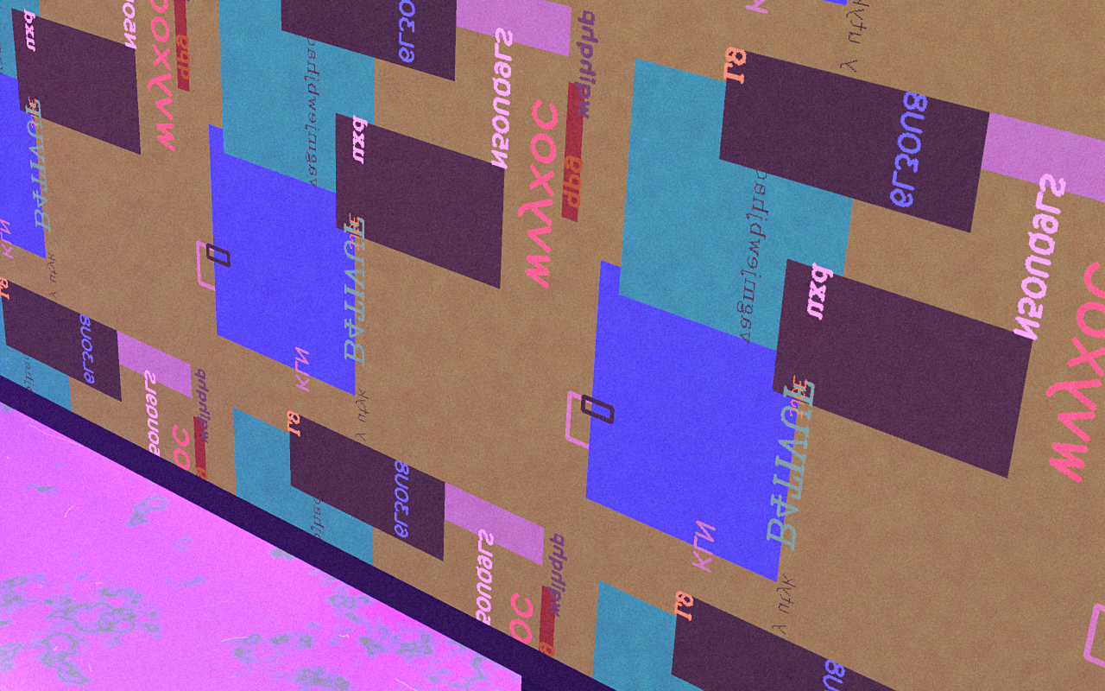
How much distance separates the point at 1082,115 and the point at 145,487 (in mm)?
598

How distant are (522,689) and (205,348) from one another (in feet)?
0.436

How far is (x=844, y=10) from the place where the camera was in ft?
1.118

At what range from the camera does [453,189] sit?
423 millimetres

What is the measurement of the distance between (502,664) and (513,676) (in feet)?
0.814

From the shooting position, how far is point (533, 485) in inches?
17.23

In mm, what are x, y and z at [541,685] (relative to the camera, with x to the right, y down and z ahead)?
(-3, 89, 460)

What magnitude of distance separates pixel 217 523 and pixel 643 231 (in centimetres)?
46.3

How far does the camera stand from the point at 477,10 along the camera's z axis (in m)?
0.400

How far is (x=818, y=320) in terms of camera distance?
0.368 m

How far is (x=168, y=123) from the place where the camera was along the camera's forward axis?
1.585 ft

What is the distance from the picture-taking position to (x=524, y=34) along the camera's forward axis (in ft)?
1.291

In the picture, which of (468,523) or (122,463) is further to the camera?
(122,463)

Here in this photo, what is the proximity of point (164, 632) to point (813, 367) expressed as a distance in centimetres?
43.0

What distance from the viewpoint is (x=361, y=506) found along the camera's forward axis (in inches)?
19.02

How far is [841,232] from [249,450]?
0.216m

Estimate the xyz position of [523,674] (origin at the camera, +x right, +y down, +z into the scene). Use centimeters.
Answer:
(-0.8, 8.7, 46.3)

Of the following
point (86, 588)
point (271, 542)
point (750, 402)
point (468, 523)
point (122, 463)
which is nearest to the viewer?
point (750, 402)

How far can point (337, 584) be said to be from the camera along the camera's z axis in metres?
0.765

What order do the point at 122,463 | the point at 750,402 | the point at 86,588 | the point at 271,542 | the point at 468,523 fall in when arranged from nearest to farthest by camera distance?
the point at 750,402 < the point at 468,523 < the point at 271,542 < the point at 122,463 < the point at 86,588

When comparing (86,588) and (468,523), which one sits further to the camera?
(86,588)

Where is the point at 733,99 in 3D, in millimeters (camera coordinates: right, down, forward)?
(37, -51, 364)

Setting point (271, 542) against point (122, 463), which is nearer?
point (271, 542)
